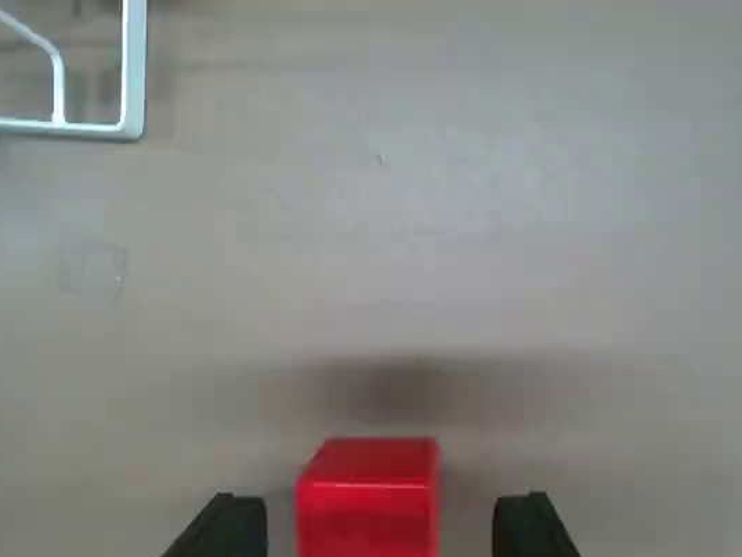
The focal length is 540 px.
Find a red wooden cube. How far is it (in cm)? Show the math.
Pixel: (368, 524)
Edges: (295, 524), (435, 524)
Size in pixels = 435 − 295 = 140 px
Actual size ≈ 4.8 cm
Depth = focal length × actual size / size in pixels = 540 × 4.8 / 140 = 18.5 cm
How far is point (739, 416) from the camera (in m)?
0.222
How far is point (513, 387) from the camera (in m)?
0.225
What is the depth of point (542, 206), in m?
0.217
